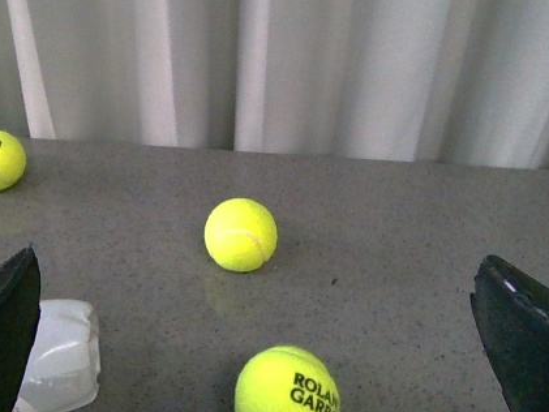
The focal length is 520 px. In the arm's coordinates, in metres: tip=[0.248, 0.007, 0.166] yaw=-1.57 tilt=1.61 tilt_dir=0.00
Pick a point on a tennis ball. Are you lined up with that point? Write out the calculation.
Tennis ball: at (287, 404)
Going straight down, the gripper lands: below the image
Gap right in the image ≈ 0.035 m
Gap up in the image ≈ 0.121 m
Image right, in the arm's axes = (cos(yaw), sin(yaw)) = (cos(-1.57), sin(-1.57)) = (0.001, -1.000)
Image up, in the arm's axes = (-sin(yaw), cos(yaw)) = (1.000, 0.001)
Move = gap right × image right + gap up × image up = 0.035 × (0.001, -1.000) + 0.121 × (1.000, 0.001) = (0.121, -0.035) m
Goal = tip + move = (0.248, 0.007) + (0.121, -0.035) = (0.369, -0.028) m
Length of the move = √(0.121² + (-0.035)²) = 0.126 m
Lined up (within 0.02 m)? 0.126 ≥ 0.02, so no
